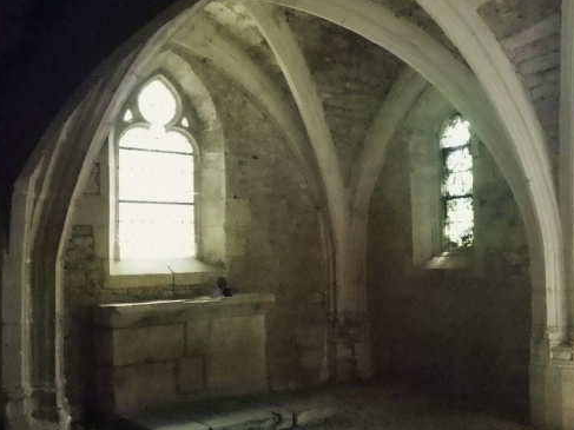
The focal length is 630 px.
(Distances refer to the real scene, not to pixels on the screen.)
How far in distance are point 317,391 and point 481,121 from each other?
311 cm

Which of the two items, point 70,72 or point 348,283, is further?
point 348,283

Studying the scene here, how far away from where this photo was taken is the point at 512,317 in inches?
218

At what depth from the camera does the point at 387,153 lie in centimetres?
676

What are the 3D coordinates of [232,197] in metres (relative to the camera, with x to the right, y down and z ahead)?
(-0.54, -0.18, 6.37)

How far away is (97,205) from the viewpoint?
558 cm

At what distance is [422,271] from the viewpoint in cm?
641

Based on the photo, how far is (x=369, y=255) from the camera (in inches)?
275

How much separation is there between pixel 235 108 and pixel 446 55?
2.28 m

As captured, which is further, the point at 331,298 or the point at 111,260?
the point at 331,298

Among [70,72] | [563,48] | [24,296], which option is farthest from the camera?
[563,48]

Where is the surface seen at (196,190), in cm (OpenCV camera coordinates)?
(-92, -25, 648)

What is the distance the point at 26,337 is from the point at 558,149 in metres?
3.80

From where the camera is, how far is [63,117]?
2240 millimetres

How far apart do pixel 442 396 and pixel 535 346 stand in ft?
4.96

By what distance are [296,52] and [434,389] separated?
3.59 meters

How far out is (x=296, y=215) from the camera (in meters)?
6.78

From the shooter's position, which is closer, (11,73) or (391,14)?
(11,73)

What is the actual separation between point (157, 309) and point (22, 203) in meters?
2.29

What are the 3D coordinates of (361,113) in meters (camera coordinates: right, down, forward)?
(0.78, -1.06, 6.60)

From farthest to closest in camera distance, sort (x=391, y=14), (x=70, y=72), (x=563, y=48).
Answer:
1. (x=391, y=14)
2. (x=563, y=48)
3. (x=70, y=72)

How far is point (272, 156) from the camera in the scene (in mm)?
6658

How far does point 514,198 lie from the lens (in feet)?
17.6
